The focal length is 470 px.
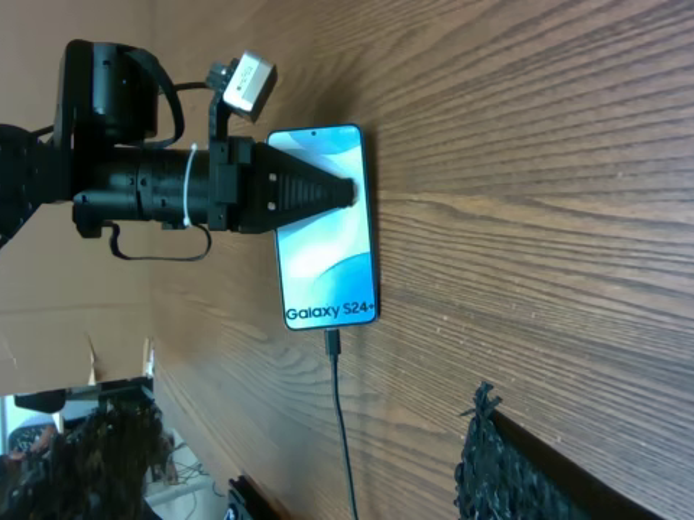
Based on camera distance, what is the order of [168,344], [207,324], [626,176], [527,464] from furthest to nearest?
[168,344] → [207,324] → [626,176] → [527,464]

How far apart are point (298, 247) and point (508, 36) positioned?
19.9 cm

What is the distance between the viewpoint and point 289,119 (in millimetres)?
477

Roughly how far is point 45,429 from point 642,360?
420.8 centimetres

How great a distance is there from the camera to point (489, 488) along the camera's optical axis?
0.09m

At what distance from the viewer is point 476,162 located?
307mm

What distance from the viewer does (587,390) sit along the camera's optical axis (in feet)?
0.85

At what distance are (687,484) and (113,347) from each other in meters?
0.88

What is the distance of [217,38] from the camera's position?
0.61 m

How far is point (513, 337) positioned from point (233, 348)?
407 millimetres

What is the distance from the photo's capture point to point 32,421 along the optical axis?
3.37 meters

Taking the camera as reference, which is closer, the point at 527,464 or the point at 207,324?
the point at 527,464

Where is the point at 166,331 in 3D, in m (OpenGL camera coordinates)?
(-0.327, -0.130, -0.830)

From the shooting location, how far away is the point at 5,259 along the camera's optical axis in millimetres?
743

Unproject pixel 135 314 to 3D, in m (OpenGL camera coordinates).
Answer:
(-0.413, -0.106, -0.883)

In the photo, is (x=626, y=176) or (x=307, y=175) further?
(x=307, y=175)

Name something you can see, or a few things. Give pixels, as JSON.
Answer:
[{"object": "charger cable", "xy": [340, 412]}]

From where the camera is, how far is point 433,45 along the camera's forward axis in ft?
1.09
